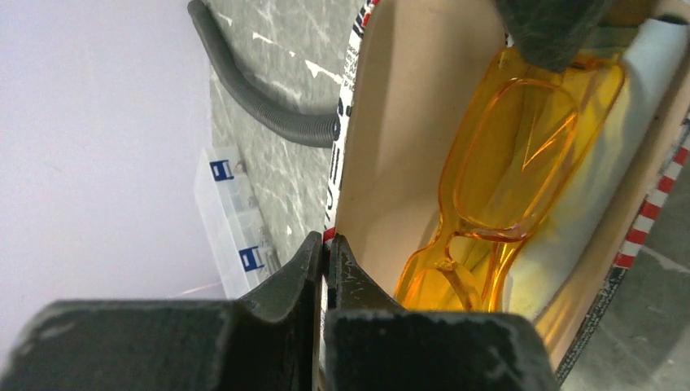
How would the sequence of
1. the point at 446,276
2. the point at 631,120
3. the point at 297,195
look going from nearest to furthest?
1. the point at 631,120
2. the point at 446,276
3. the point at 297,195

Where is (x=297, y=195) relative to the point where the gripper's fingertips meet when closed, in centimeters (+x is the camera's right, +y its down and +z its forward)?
(-4.1, -1.9, 20.5)

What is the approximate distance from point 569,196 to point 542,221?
1.2 centimetres

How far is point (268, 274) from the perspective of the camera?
1.365ft

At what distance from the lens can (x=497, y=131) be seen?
0.131m

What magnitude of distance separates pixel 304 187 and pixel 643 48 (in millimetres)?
272

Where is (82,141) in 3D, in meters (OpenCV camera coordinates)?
(-0.353, -0.076, 0.469)

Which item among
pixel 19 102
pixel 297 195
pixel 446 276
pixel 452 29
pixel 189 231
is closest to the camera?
pixel 452 29

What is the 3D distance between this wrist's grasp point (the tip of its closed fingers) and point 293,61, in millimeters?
212

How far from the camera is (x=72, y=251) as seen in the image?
21.32 inches

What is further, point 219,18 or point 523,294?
point 219,18

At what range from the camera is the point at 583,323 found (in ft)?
0.377

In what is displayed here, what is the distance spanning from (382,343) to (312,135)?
0.238 m

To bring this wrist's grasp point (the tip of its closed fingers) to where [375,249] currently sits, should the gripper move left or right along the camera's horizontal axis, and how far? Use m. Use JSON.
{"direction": "right", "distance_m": 0.019}

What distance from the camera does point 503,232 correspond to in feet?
0.431

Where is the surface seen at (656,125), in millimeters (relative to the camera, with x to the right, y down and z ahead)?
(86, -20, 96)

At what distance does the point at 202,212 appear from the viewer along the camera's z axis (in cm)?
52.2

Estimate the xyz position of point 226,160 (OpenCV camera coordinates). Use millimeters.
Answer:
(-150, -48, 448)

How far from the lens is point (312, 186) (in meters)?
0.324

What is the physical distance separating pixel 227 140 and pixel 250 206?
12.2 centimetres

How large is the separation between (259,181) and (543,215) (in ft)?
1.172

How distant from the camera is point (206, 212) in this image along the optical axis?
0.503m

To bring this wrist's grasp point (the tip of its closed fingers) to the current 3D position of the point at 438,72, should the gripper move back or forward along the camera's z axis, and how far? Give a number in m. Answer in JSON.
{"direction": "back", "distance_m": 0.024}

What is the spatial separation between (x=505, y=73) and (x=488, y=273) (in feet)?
0.246

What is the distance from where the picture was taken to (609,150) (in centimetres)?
10.3

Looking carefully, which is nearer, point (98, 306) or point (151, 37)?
point (98, 306)

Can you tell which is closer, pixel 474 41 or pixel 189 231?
pixel 474 41
